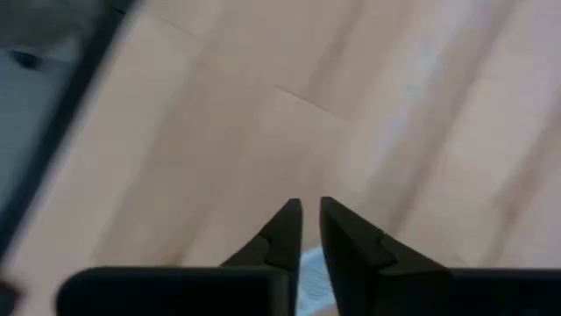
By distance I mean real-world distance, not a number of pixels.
range the spot at column 113, row 243 to the spot at column 543, row 253: 22.2 cm
range the spot at column 402, row 248 to the spot at column 241, row 168: 10.1 cm
range the spot at column 413, row 157 to the spot at column 206, row 160: 10.8 cm
the spot at column 206, row 160 range from camera: 15.3 cm
the spot at column 543, row 253 depth from viewpoint: 13.8 cm
camera depth of the spot at column 241, row 168: 15.2 cm
